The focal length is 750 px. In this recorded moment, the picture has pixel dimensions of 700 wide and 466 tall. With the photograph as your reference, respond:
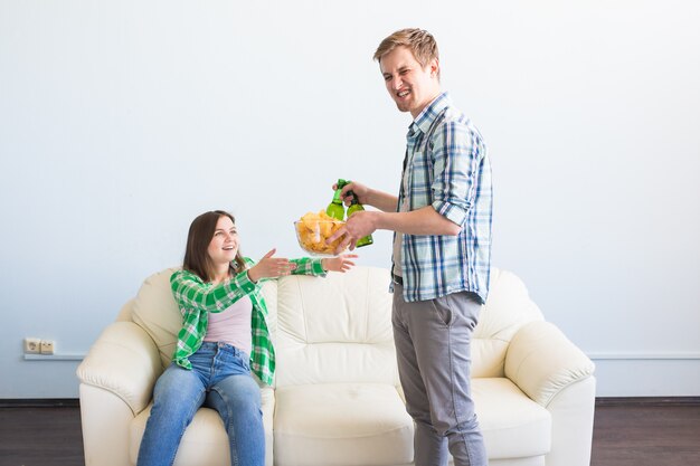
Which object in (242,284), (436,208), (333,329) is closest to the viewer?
(436,208)

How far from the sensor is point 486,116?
11.0ft

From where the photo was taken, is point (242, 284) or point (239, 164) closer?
point (242, 284)

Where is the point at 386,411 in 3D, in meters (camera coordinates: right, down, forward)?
(0.12, 0.58, 2.42)

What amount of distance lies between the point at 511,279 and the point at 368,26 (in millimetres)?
1261

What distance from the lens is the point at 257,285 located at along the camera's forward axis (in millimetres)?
2707

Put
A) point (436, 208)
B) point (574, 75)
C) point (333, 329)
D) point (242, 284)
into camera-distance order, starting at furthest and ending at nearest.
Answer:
point (574, 75), point (333, 329), point (242, 284), point (436, 208)

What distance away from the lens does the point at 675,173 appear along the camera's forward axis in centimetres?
346

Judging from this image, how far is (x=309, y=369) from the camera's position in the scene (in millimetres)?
2762

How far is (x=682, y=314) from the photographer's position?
139 inches

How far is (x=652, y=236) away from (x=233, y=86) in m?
2.04

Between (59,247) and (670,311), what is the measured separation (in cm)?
282

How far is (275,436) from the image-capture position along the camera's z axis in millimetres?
2320

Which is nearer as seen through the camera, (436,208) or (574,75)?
(436,208)

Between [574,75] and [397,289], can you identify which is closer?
[397,289]

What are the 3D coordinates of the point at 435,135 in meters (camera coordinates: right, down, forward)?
(0.22, -0.25, 1.89)

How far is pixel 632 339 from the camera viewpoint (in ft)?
11.5

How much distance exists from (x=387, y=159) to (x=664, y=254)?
54.5 inches

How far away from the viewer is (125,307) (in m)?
2.91

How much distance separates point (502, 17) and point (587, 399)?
173 cm

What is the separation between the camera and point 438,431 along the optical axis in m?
2.04

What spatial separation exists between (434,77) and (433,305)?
605 millimetres

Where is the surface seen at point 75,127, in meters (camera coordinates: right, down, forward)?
(-1.19, -0.46, 3.23)
